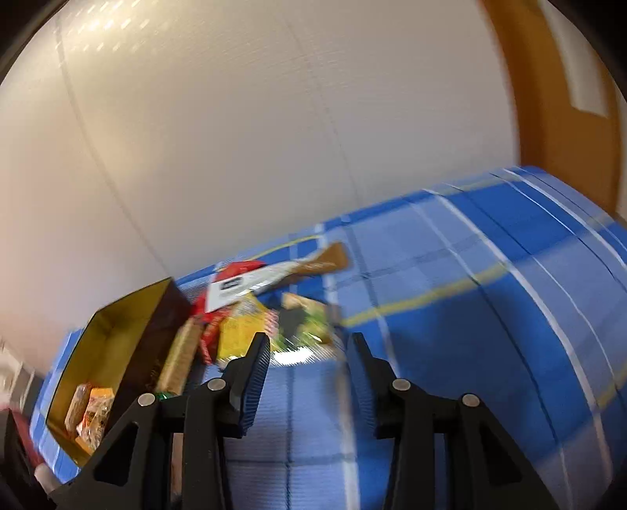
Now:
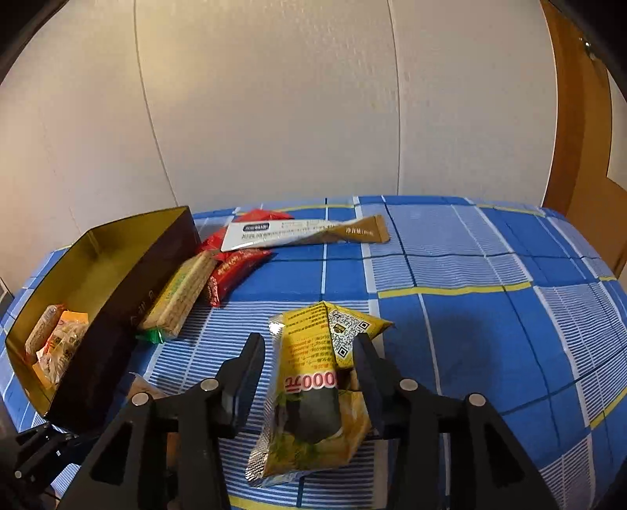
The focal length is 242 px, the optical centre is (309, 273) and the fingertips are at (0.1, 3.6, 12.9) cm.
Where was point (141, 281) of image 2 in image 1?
[147, 352]
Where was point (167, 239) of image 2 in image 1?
[162, 309]
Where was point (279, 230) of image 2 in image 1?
[250, 281]
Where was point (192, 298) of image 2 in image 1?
[187, 362]
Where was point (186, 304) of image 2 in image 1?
[184, 368]
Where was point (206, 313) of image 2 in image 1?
[202, 372]
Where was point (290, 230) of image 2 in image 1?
[260, 280]
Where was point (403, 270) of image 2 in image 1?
[364, 294]
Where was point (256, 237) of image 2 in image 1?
[232, 293]
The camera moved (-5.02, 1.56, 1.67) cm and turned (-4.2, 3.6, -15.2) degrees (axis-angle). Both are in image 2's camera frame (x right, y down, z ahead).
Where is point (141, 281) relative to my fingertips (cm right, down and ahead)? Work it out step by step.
Match in image 1: (147, 352)
Lens distortion: too large to triangulate
Estimated depth ≈ 17.7 cm
Right of the camera ≈ -14.9 cm
Down from the camera ≈ 0.6 cm
From the fingertips = (right, down, depth) - fingertips = (-14.9, 0.6, 17.7) - (0.1, 3.6, 12.9) = (-15.0, -3.0, 4.8) cm
Between the fingers? no
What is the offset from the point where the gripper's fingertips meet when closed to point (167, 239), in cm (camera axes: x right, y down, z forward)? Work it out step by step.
Match in image 1: (162, 309)
Lens distortion: too large to triangulate
Estimated depth ≈ 21.5 cm
Right of the camera ≈ -14.5 cm
Down from the camera ≈ -3.5 cm
From the fingertips = (right, down, depth) - fingertips = (-14.5, -3.5, 21.5) - (0.1, 3.6, 12.9) = (-14.6, -7.1, 8.6) cm
Between the fingers? no
